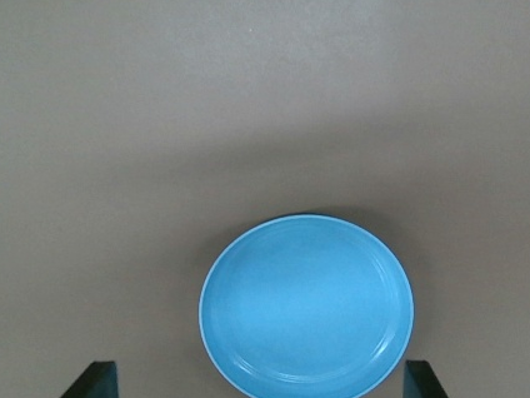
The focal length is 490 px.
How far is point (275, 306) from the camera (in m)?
0.47
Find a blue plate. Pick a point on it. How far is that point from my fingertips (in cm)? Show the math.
Where the fingertips would meet: pixel (262, 371), depth ≈ 16.4 cm
Blue plate: pixel (306, 302), depth ≈ 46.8 cm
Forward = object depth − fingertip depth = 46.8 − 16.4 = 30.4 cm
Right of the fingertips ≈ 2.4 cm
Down from the fingertips ≈ 4.8 cm
Total distance = √(forward² + right² + down²) = √(30.4² + 2.4² + 4.8²) = 30.9 cm
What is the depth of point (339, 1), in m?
0.41
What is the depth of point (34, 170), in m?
0.44
